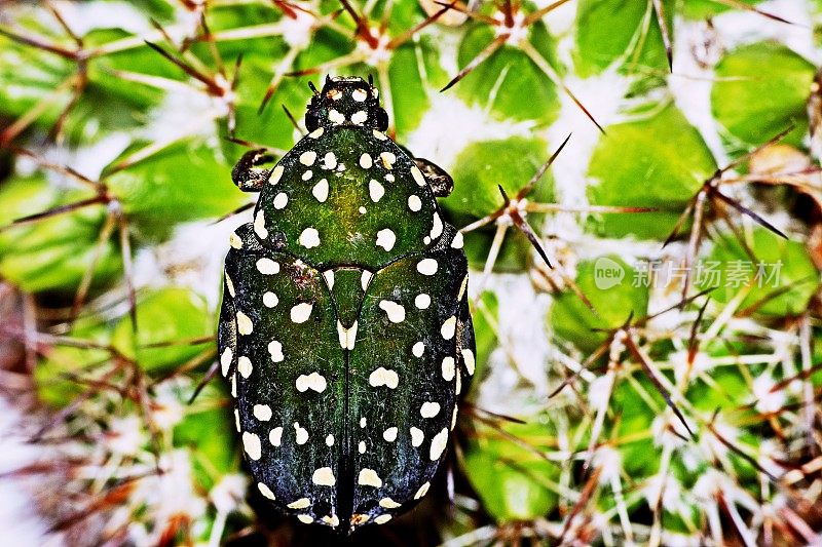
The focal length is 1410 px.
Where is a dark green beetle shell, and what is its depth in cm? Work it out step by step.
Location: (345, 321)
Opposite edges: (345, 528), (348, 78)
Size in pixels = √((348 − 345)² + (528 − 78)²) = 450 px
Actual size ≈ 2.3 cm
Distance from the camera = focal length × actual size ÷ size in pixels = 1410 × 2.3 ÷ 450 = 7.2 cm
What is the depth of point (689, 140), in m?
0.075
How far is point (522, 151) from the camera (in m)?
0.074
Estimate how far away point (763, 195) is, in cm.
8.1
